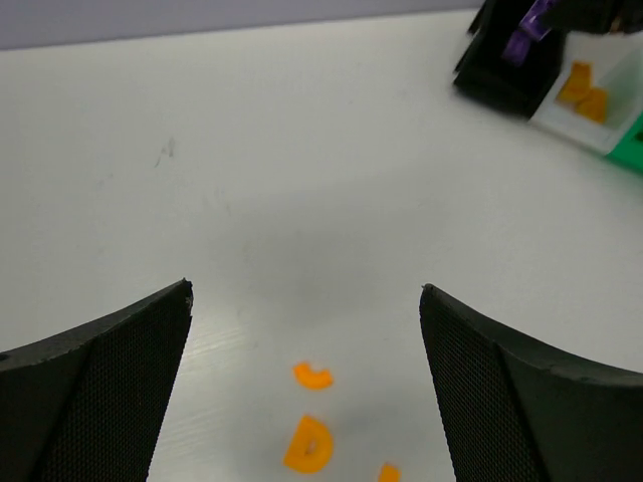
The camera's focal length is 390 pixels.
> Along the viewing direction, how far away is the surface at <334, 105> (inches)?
20.9 inches.
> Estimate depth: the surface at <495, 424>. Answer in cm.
8.3 centimetres.
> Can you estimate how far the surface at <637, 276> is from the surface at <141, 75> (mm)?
702 millimetres.
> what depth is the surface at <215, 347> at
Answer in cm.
40.5 centimetres.
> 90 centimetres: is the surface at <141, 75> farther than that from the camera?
No.
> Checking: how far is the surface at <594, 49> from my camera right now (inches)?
23.4 inches.
